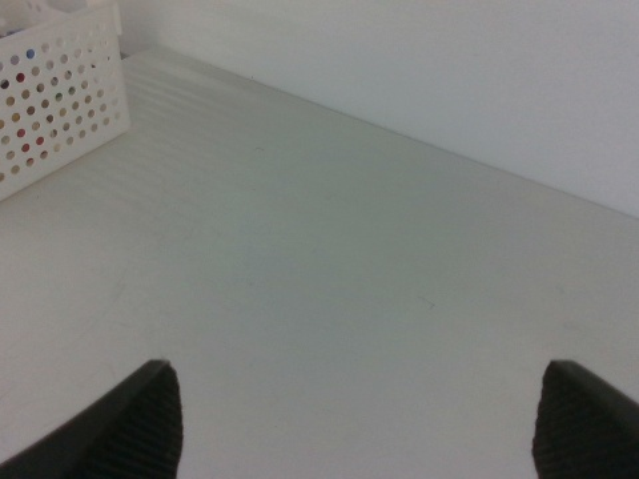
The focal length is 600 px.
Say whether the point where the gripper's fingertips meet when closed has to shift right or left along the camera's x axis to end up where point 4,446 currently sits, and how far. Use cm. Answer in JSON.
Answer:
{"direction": "left", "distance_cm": 21.0}

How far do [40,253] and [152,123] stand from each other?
23.8 centimetres

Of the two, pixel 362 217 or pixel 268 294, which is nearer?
pixel 268 294

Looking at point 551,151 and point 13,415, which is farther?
point 551,151

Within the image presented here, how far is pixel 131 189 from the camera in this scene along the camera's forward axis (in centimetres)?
61.6

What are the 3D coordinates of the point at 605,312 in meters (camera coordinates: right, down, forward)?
(0.226, 0.058, 0.476)

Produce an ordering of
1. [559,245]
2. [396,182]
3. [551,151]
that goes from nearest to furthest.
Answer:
[559,245] < [551,151] < [396,182]

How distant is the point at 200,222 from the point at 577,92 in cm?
36.2

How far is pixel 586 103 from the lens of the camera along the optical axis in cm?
53.4

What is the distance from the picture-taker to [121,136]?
0.693 m

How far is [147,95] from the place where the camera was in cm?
77.7

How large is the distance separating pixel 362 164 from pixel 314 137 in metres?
0.077

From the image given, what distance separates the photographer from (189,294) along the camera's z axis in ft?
1.639

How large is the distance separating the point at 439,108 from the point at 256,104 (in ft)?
0.803

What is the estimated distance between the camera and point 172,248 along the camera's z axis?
544 mm

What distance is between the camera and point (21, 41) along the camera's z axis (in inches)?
20.08

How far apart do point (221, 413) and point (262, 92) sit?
19.05 inches

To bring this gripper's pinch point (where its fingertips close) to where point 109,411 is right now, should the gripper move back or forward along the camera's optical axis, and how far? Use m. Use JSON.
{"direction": "back", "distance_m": 0.025}

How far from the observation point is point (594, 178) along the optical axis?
0.567m

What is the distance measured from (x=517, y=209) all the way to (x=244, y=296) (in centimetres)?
27.9

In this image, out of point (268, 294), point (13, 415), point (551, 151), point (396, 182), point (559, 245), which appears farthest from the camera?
point (396, 182)

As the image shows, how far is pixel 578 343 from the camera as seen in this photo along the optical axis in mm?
452

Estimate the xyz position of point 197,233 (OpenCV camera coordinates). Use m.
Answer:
(-0.113, -0.006, 0.561)

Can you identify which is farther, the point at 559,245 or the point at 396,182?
the point at 396,182

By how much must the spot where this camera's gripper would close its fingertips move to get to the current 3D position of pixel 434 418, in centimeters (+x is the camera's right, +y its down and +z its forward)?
(6.9, 8.9, 28.6)

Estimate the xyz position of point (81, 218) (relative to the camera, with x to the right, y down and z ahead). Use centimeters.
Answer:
(-22.5, -2.0, 57.8)

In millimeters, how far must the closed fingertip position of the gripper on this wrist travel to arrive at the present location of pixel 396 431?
297
